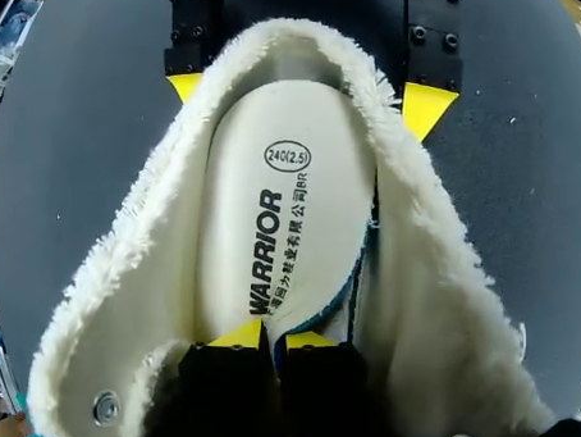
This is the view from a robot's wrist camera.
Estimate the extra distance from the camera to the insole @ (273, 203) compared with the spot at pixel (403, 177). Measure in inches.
approx. 1.4 inches
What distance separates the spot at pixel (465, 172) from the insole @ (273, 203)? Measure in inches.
approx. 3.6 inches
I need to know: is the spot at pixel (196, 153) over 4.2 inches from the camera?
no
